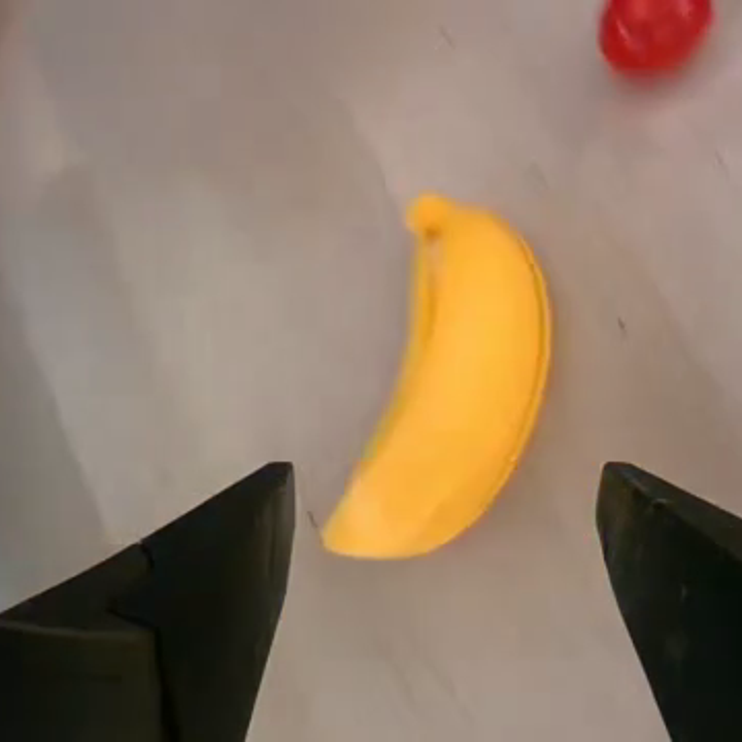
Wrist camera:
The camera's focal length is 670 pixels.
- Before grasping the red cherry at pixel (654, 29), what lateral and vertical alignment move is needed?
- right by 5 centimetres; up by 8 centimetres
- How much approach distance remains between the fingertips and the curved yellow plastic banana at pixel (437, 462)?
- 4 centimetres
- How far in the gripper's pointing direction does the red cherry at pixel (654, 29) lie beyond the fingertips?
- 7 centimetres
